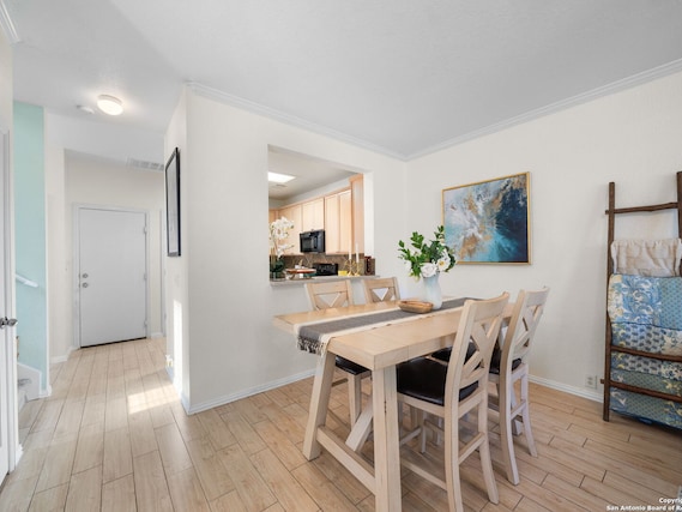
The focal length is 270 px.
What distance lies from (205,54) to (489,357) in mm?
2496

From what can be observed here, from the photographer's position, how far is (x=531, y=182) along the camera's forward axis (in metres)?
2.69

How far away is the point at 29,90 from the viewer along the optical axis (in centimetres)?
204

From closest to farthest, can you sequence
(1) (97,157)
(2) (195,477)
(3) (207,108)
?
(2) (195,477), (3) (207,108), (1) (97,157)

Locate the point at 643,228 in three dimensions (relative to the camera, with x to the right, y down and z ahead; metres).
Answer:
(2.21, -0.21, 2.17)

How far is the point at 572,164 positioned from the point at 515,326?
1860 millimetres

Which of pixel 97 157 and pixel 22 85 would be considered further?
pixel 97 157

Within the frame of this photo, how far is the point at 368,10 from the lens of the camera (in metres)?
1.51

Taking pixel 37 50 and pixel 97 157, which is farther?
pixel 97 157

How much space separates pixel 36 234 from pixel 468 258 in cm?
419

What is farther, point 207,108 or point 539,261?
point 539,261

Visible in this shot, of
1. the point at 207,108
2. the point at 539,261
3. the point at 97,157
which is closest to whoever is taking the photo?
the point at 207,108

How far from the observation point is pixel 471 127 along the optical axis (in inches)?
116

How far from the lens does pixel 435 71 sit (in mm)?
2052

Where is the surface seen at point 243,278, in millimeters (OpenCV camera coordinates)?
(-859, 197, 2343)

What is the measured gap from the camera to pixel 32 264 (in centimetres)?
229

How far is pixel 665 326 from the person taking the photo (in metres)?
1.94

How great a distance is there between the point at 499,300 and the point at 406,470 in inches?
43.2

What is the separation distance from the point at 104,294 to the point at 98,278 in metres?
0.23

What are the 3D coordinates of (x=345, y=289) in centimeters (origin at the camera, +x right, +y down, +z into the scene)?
(2, 26, 216)

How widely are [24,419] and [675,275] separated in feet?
15.5

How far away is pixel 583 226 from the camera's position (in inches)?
96.0

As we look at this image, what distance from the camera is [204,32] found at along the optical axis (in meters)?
1.60
